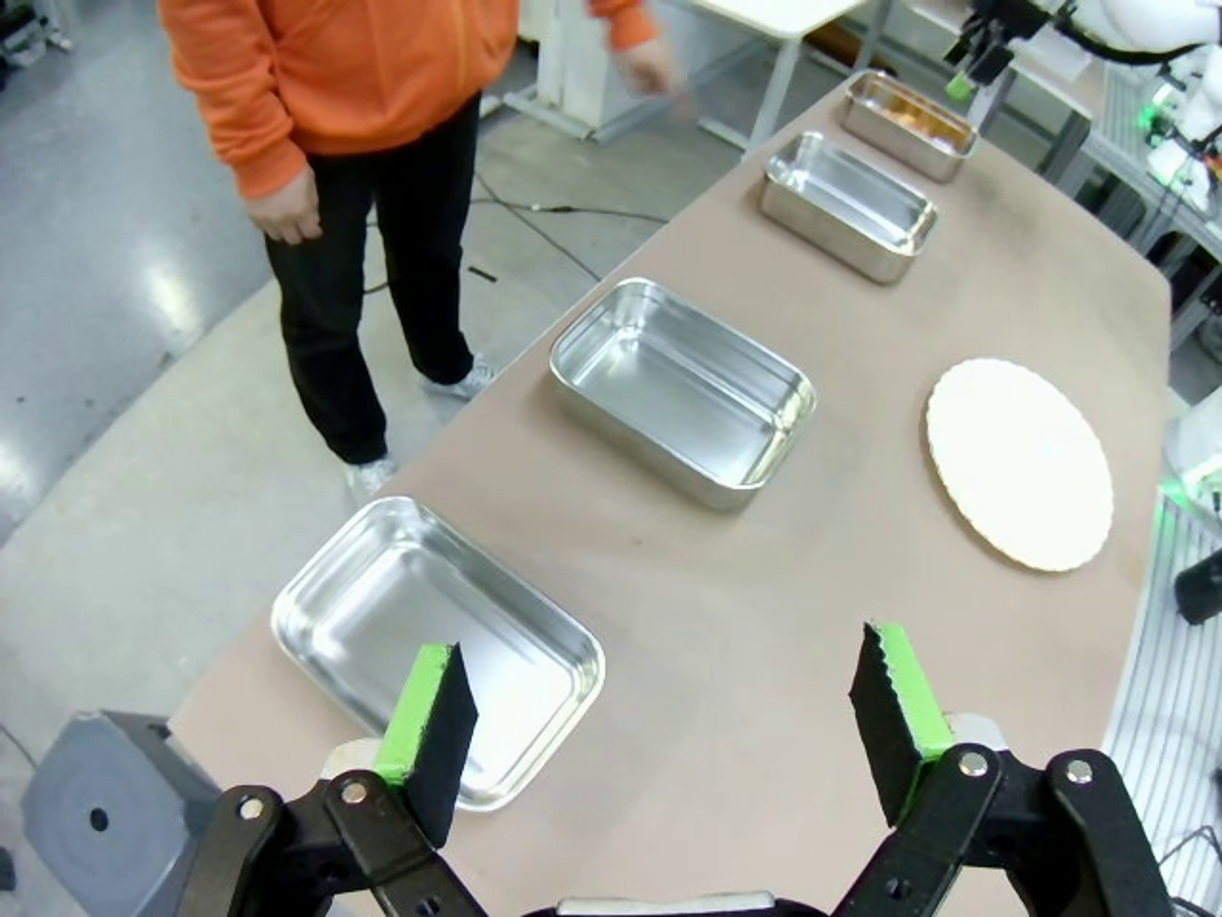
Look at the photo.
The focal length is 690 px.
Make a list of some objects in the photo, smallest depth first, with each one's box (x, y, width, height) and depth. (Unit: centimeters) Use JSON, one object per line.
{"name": "white table", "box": [172, 92, 997, 823], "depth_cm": 42.7}
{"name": "rectangular metal tray", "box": [273, 497, 332, 315], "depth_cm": 45.3}
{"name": "rectangular metal tray", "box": [552, 279, 263, 231], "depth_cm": 55.9}
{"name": "white round plate", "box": [926, 359, 187, 212], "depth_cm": 56.8}
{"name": "rectangular metal tray", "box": [762, 132, 176, 151], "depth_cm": 71.4}
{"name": "rectangular metal tray", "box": [842, 71, 136, 110], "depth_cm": 84.4}

